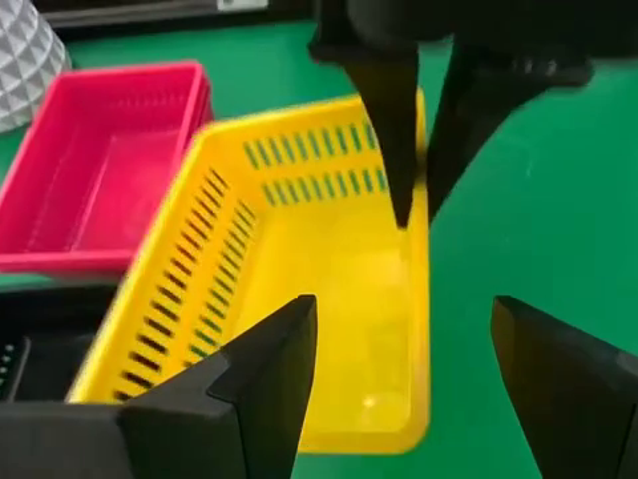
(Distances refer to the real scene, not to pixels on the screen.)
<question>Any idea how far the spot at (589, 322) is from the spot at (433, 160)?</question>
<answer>17.9 centimeters</answer>
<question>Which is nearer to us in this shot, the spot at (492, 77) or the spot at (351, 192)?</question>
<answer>the spot at (492, 77)</answer>
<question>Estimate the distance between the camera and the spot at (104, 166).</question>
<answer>34.6 centimeters</answer>
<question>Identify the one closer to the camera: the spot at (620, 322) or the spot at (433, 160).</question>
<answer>the spot at (433, 160)</answer>
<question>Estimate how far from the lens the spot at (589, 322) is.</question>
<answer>24.3 centimeters</answer>
